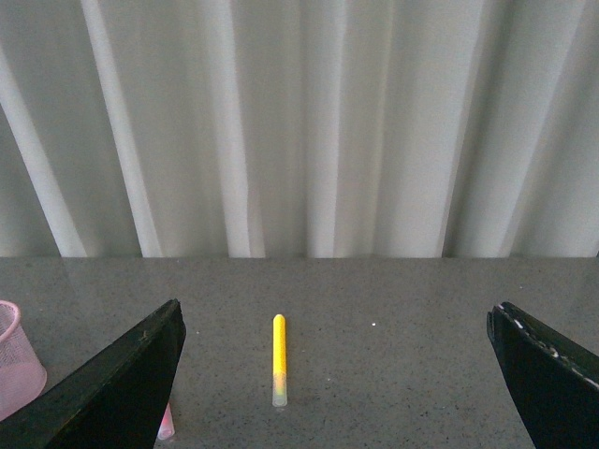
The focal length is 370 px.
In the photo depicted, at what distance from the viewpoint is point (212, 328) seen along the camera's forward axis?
19.86 inches

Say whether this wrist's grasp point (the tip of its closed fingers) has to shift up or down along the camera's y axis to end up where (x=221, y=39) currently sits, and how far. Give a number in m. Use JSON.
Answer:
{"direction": "up", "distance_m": 0.270}

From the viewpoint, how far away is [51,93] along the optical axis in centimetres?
54.4

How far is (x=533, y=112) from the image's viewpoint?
0.519 meters

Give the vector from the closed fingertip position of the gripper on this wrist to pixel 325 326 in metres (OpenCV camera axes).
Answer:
(0.027, 0.110, 0.405)

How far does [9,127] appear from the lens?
585 millimetres

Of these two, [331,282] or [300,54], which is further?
[331,282]

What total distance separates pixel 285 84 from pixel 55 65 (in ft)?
1.098

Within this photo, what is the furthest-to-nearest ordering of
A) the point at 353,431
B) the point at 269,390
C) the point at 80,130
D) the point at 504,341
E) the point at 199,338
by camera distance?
the point at 80,130
the point at 199,338
the point at 269,390
the point at 353,431
the point at 504,341

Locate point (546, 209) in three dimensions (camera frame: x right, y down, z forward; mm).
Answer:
(431, -35, 645)

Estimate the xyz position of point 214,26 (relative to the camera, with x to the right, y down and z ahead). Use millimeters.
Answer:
(-111, -265, 484)

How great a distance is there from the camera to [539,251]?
0.688m

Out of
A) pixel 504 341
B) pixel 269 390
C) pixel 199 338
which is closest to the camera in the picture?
pixel 504 341

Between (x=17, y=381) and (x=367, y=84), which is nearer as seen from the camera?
(x=17, y=381)

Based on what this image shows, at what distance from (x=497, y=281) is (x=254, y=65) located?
1.635 feet

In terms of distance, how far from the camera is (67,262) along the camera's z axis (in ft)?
2.133

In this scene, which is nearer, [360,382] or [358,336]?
[360,382]

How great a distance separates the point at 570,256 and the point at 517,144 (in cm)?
26.0

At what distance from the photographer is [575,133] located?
1.860 ft

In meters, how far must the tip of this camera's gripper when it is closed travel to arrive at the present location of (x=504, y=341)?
0.044

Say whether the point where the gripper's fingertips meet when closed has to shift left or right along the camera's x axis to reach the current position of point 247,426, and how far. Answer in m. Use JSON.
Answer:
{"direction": "left", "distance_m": 0.061}

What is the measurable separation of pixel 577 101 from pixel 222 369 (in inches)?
24.24

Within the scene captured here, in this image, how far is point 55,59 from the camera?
0.532 meters

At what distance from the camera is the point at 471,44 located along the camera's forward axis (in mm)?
469

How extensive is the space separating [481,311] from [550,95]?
31.0cm

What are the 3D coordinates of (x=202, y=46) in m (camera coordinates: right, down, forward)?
(-0.135, -0.255, 0.517)

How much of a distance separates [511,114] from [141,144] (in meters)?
0.546
